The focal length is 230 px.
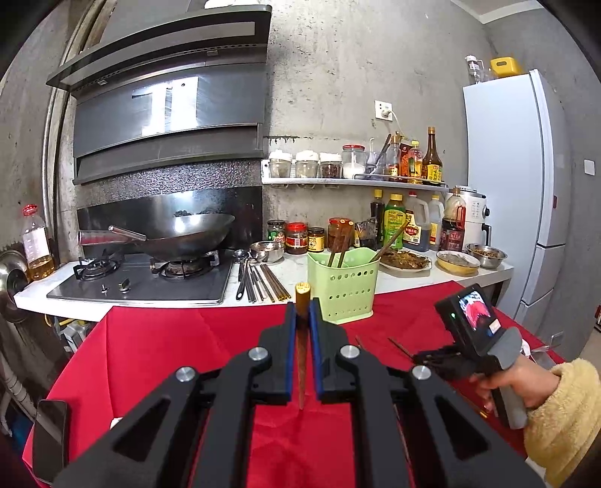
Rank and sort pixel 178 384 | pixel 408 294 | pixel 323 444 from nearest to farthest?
pixel 178 384 → pixel 323 444 → pixel 408 294

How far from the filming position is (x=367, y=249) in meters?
0.491

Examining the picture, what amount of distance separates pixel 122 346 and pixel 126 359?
0.045 m

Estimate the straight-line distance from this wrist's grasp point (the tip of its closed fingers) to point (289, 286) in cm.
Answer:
50.8

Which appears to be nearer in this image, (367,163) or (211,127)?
(211,127)

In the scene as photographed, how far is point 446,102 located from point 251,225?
1.193m

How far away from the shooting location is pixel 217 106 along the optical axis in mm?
682

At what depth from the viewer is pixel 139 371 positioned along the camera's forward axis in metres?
0.283

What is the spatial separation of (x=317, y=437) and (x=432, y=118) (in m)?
1.286

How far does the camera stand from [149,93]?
1.952ft

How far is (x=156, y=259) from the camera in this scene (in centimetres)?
64.1

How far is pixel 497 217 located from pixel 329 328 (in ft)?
3.951

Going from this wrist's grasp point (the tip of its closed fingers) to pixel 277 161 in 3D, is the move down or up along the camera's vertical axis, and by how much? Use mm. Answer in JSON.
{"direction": "up", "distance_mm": 348}

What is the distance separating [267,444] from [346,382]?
0.238 m

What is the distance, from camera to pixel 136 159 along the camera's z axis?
2.293 feet

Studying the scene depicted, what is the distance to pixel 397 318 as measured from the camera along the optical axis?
1.529ft

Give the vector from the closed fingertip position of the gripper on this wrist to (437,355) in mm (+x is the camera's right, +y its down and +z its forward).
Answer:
(195, 110, 132)

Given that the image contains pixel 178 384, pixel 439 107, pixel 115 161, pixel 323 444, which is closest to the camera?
pixel 178 384

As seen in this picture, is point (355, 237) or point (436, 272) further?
point (355, 237)

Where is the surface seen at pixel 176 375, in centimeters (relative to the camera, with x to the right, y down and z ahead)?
(-4.0, 4.0, 6.0)

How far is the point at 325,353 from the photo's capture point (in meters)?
0.080

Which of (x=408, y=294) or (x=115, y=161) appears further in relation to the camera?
(x=115, y=161)

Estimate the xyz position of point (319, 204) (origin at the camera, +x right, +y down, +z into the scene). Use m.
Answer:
(0.079, -0.196, 0.927)

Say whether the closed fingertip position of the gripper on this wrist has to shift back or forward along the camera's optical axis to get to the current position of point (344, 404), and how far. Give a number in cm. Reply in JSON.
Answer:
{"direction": "forward", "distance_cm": 13.5}

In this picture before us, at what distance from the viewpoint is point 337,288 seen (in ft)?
1.412

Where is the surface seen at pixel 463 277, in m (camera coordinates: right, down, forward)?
(0.566, 0.084, 0.653)

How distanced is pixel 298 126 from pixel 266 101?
16.7 centimetres
